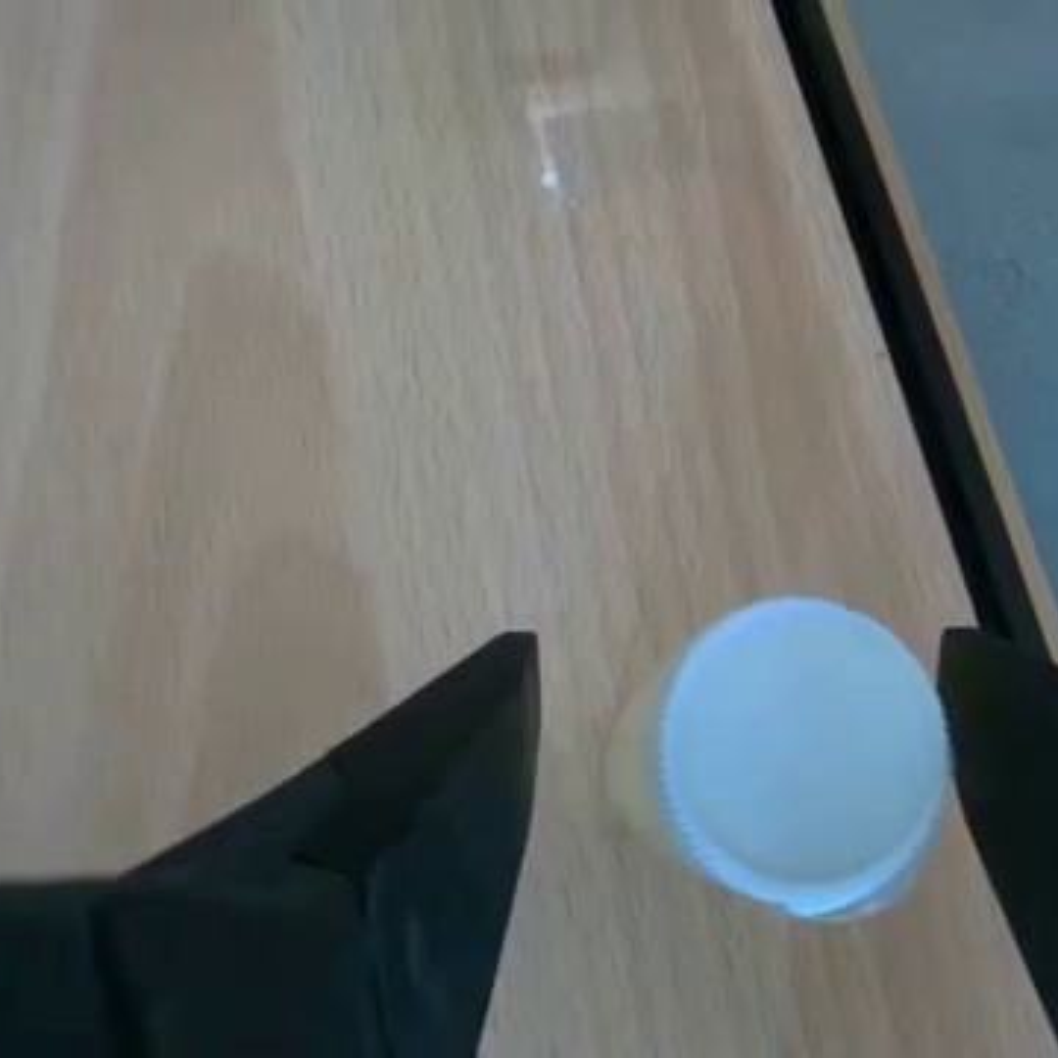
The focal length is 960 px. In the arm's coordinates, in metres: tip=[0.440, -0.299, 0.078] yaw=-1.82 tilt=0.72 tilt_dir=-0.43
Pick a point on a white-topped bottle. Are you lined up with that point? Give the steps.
White-topped bottle: at (797, 753)
Spot straight below the gripper: (748, 679)
Gap right in the image ≈ -0.002 m
Gap up in the image ≈ -0.011 m
Image right, in the arm's axes = (cos(yaw), sin(yaw)) = (cos(-1.82), sin(-1.82)) = (-0.247, -0.969)
Image up, in the arm's axes = (-sin(yaw), cos(yaw)) = (0.969, -0.247)
Move = gap right × image right + gap up × image up = -0.002 × (-0.247, -0.969) + (-0.011) × (0.969, -0.247) = (-0.010, 0.005) m
New position = tip + move = (0.440, -0.299) + (-0.010, 0.005) = (0.430, -0.294) m
Distance to move = √((-0.010)² + 0.005²) = 0.011 m
Lined up (within 0.02 m)? 0.011 < 0.02, so yes
